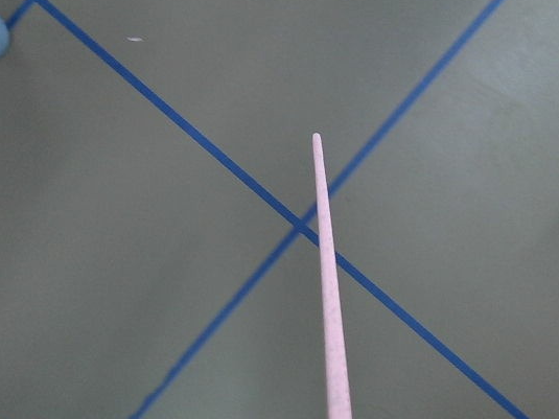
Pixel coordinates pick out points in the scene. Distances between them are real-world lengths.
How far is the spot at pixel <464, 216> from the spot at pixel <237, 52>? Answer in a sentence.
The vector from the spot at pixel <464, 216> to the spot at pixel <237, 52> has a length of 31.1 cm.
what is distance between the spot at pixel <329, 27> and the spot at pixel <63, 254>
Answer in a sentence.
The distance of the spot at pixel <329, 27> from the spot at pixel <63, 254> is about 39.2 cm.
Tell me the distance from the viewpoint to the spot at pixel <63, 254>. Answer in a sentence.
The distance from the camera to the spot at pixel <63, 254> is 55.3 cm.
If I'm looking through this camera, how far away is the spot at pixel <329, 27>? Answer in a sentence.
The spot at pixel <329, 27> appears at a camera distance of 53.7 cm.
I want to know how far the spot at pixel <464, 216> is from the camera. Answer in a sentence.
The distance between the lens and the spot at pixel <464, 216> is 52.5 cm.
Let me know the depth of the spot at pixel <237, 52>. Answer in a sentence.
From the viewpoint of this photo, the spot at pixel <237, 52> is 54.2 cm away.
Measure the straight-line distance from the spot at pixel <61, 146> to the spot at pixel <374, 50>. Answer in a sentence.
Between the spot at pixel <61, 146> and the spot at pixel <374, 50>, the distance is 36.7 cm.
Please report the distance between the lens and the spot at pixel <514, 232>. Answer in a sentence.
The camera sees the spot at pixel <514, 232> at a depth of 52.1 cm.
